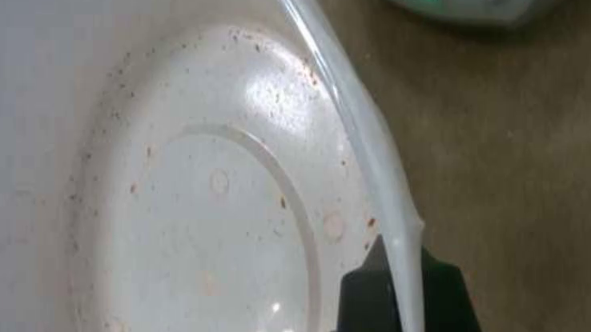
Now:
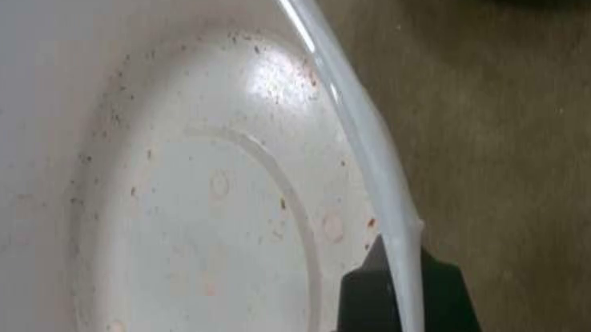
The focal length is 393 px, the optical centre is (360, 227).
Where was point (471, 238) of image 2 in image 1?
[435, 245]
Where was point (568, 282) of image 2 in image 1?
[517, 284]
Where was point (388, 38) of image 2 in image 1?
[359, 66]
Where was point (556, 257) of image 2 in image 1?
[507, 262]
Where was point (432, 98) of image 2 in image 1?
[399, 121]
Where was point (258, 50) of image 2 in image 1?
moved
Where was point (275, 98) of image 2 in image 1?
moved
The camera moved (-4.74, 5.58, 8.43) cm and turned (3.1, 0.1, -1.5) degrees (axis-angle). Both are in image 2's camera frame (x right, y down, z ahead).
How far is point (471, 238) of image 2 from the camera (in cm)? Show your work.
Same point in image 1: (435, 245)
Lens distortion: small
Without the rotation = (435, 245) rotated by (-3.1, -0.1, 1.5) degrees = (434, 268)
Disparity in x = 434 - 471 = -37 px
Pixels from centre = 434 - 360 = 74 px
Depth = (focal length * move right - pixels from centre * move ahead) / disparity = (393 * (-4.74) - 74 * 8.43) / (-37) = (-1862.82 - 623.82) / (-37) = -2486.64 / (-37) = 67.2 cm
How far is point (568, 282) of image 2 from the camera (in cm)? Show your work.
Same point in image 1: (517, 284)
Lens distortion: small, but non-square pixels can throw off triangulation
Estimated depth ~ 60.7 cm
